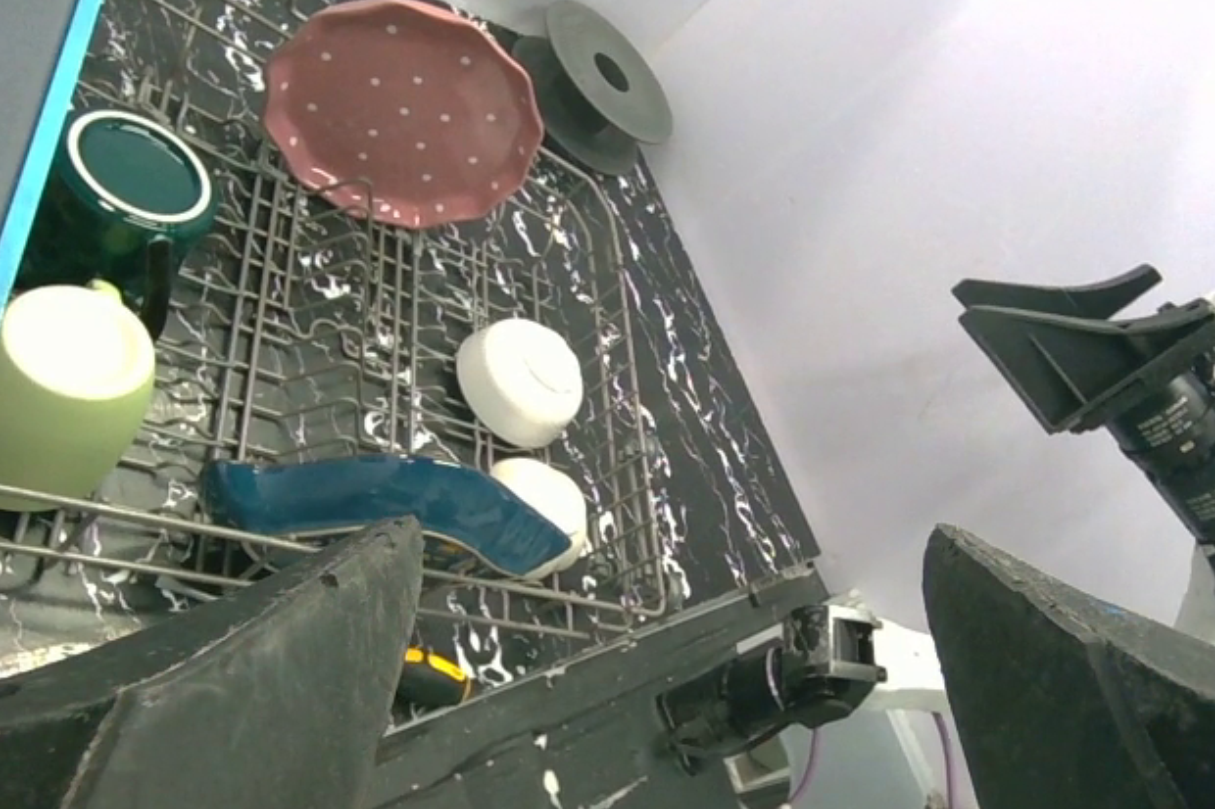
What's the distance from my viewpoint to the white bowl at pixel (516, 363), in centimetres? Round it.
That's 66 centimetres.
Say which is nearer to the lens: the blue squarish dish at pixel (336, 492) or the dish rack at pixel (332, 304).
The blue squarish dish is closer to the camera.
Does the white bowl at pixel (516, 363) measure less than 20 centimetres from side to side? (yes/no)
yes
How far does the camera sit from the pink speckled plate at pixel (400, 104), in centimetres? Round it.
Estimated at 62 centimetres.
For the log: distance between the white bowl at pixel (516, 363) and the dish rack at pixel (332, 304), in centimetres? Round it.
Around 14 centimetres.
